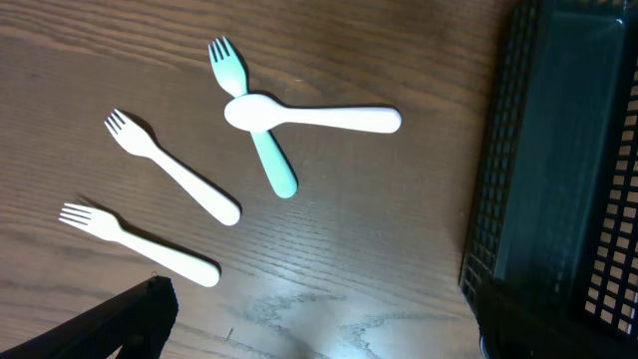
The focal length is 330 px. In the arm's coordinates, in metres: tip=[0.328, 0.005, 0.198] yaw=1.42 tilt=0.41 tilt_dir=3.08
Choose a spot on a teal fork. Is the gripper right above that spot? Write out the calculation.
Teal fork: at (229, 71)
Going straight down, the gripper lands at: (329, 205)
Error right in the picture ≈ -0.091 m
Error up in the picture ≈ 0.122 m
Picture right, in the arm's axes = (cos(yaw), sin(yaw)) = (cos(1.42), sin(1.42)) = (0.150, 0.989)
Picture up, in the arm's axes = (-sin(yaw), cos(yaw)) = (-0.989, 0.150)
Move = error right × picture right + error up × picture up = -0.091 × (0.150, 0.989) + 0.122 × (-0.989, 0.150) = (-0.134, -0.072) m
New position = tip + move = (0.328, 0.005) + (-0.134, -0.072) = (0.194, -0.067) m
Length of the move = √((-0.134)² + (-0.072)²) = 0.152 m
Lined up (within 0.02 m)? 0.152 ≥ 0.02, so no
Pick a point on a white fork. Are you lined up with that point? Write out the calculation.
White fork: at (130, 134)
Going straight down, the gripper lands at: (329, 205)
Error right in the picture ≈ -0.190 m
Error up in the picture ≈ 0.065 m
Picture right, in the arm's axes = (cos(yaw), sin(yaw)) = (cos(1.42), sin(1.42)) = (0.150, 0.989)
Picture up, in the arm's axes = (-sin(yaw), cos(yaw)) = (-0.989, 0.150)
Move = error right × picture right + error up × picture up = -0.190 × (0.150, 0.989) + 0.065 × (-0.989, 0.150) = (-0.093, -0.178) m
New position = tip + move = (0.328, 0.005) + (-0.093, -0.178) = (0.235, -0.173) m
Length of the move = √((-0.093)² + (-0.178)²) = 0.201 m
Lined up (within 0.02 m)? 0.201 ≥ 0.02, so no
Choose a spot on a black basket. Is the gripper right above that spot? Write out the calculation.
Black basket: at (552, 232)
Going straight down, the gripper lands at: (329, 205)
Error right in the picture ≈ 0.200 m
Error up in the picture ≈ -0.019 m
Picture right, in the arm's axes = (cos(yaw), sin(yaw)) = (cos(1.42), sin(1.42)) = (0.150, 0.989)
Picture up, in the arm's axes = (-sin(yaw), cos(yaw)) = (-0.989, 0.150)
Move = error right × picture right + error up × picture up = 0.200 × (0.150, 0.989) + (-0.019) × (-0.989, 0.150) = (0.049, 0.195) m
New position = tip + move = (0.328, 0.005) + (0.049, 0.195) = (0.377, 0.200) m
Length of the move = √(0.049² + 0.195²) = 0.201 m
Lined up (within 0.02 m)? 0.201 ≥ 0.02, so no
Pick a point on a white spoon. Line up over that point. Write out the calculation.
White spoon: at (253, 113)
Going straight down, the gripper lands at: (329, 205)
Error right in the picture ≈ -0.069 m
Error up in the picture ≈ 0.085 m
Picture right, in the arm's axes = (cos(yaw), sin(yaw)) = (cos(1.42), sin(1.42)) = (0.150, 0.989)
Picture up, in the arm's axes = (-sin(yaw), cos(yaw)) = (-0.989, 0.150)
Move = error right × picture right + error up × picture up = -0.069 × (0.150, 0.989) + 0.085 × (-0.989, 0.150) = (-0.094, -0.055) m
New position = tip + move = (0.328, 0.005) + (-0.094, -0.055) = (0.234, -0.050) m
Length of the move = √((-0.094)² + (-0.055)²) = 0.109 m
Lined up already (within 0.02 m)? 0.109 ≥ 0.02, so no
